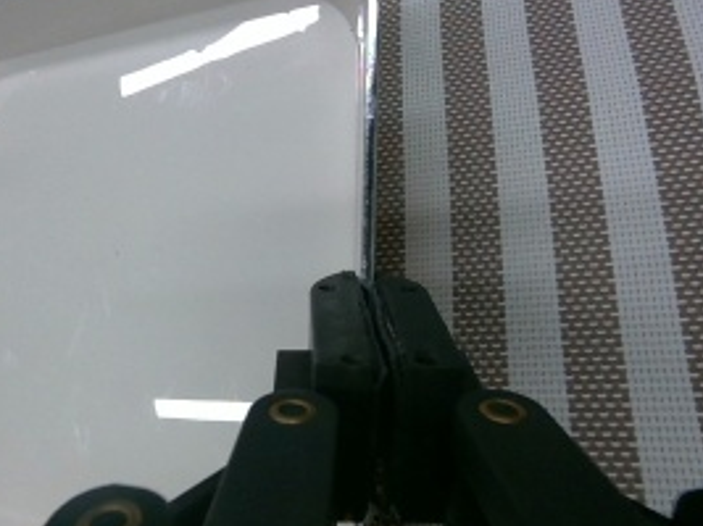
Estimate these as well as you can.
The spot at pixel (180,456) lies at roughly 122 mm from the camera.
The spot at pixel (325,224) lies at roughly 125 mm from the camera.
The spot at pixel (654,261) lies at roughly 126 mm from the camera.
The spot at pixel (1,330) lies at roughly 155 mm from the camera.
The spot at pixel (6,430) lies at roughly 147 mm from the camera.
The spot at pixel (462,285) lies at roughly 135 mm from the camera.
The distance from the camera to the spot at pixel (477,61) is 158 mm.
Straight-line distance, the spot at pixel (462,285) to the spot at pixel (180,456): 74 mm.
